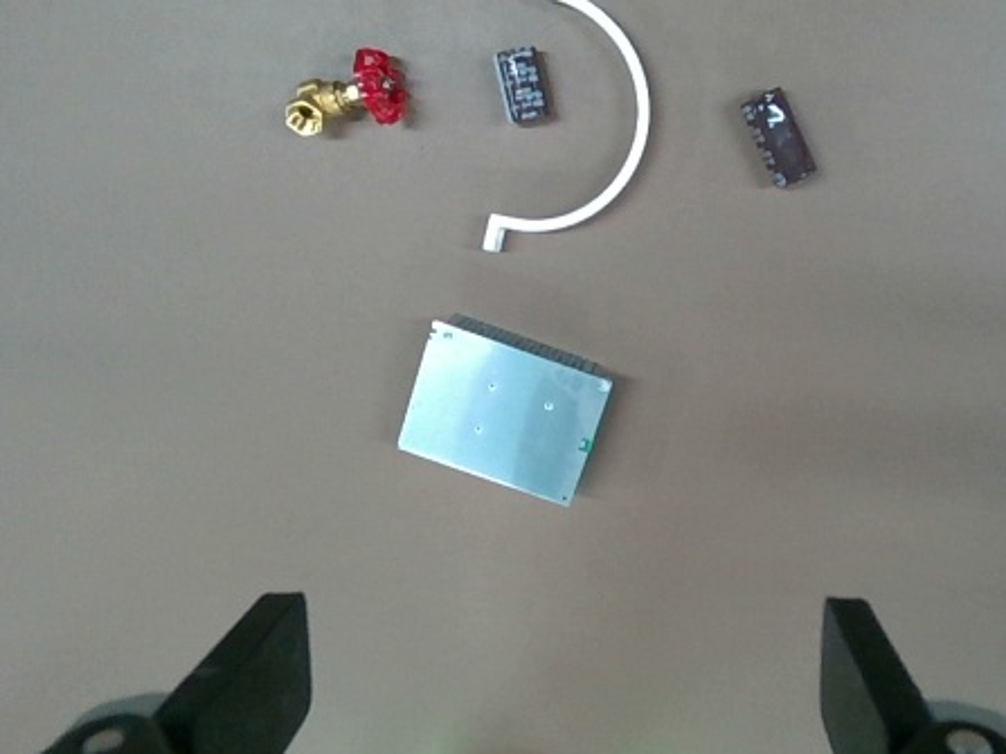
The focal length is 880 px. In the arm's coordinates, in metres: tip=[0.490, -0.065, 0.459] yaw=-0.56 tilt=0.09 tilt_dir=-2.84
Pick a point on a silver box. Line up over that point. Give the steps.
Silver box: at (505, 408)
Going straight down, the gripper lands at: (643, 301)
Error right in the image ≈ -0.096 m
Error up in the image ≈ -0.069 m
Image right, in the arm's axes = (cos(yaw), sin(yaw)) = (cos(-0.56), sin(-0.56)) = (0.847, -0.531)
Image up, in the arm's axes = (-sin(yaw), cos(yaw)) = (0.531, 0.847)
Move = error right × image right + error up × image up = -0.096 × (0.847, -0.531) + (-0.069) × (0.531, 0.847) = (-0.118, -0.007) m
New position = tip + move = (0.490, -0.065) + (-0.118, -0.007) = (0.372, -0.072) m
Length of the move = √((-0.118)² + (-0.007)²) = 0.118 m
Lined up already (within 0.02 m)? 0.118 ≥ 0.02, so no
